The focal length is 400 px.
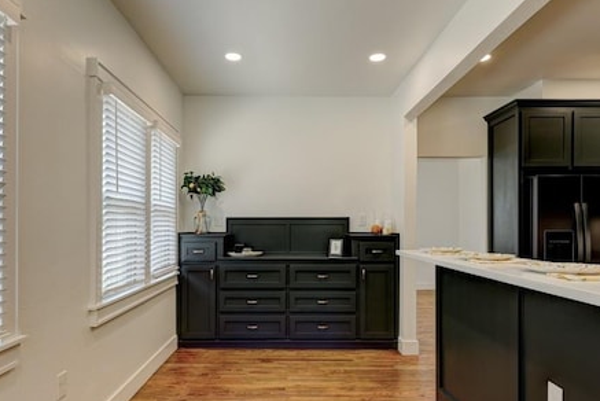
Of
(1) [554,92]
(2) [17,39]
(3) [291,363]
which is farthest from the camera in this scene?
(1) [554,92]

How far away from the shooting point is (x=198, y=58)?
11.7 feet

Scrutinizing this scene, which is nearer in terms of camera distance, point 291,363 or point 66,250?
point 66,250

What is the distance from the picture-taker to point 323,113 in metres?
4.65

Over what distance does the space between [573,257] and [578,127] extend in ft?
4.28

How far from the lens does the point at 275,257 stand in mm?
4179

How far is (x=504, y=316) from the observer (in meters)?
1.98

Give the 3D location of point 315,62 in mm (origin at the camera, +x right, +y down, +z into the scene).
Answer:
(128, -1214, 3674)

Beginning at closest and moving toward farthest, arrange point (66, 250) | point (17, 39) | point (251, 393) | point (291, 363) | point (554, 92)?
point (17, 39)
point (66, 250)
point (251, 393)
point (291, 363)
point (554, 92)

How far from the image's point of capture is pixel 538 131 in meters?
4.13

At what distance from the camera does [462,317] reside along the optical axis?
246cm

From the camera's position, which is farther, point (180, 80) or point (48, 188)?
point (180, 80)

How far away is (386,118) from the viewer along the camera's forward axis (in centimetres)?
465

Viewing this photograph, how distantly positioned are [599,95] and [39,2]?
502cm

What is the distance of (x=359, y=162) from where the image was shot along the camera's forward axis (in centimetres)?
463

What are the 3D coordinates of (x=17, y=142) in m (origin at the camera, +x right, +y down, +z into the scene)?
(-1.20, -0.24, 1.70)

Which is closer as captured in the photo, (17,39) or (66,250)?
(17,39)

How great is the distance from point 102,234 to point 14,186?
2.73ft

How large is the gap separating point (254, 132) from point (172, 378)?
2.69 m

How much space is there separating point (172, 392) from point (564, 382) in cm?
255

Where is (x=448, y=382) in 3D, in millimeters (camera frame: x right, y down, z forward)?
(977, 1207, 2620)

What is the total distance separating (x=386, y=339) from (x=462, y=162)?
5.01 metres

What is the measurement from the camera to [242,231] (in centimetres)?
456
